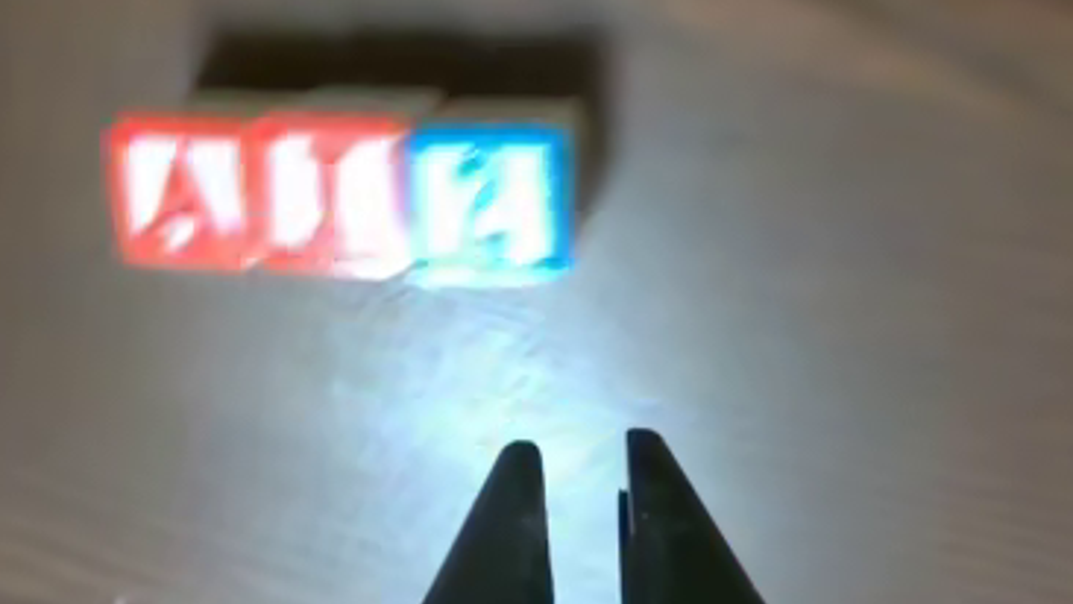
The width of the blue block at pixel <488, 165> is 3.1 cm.
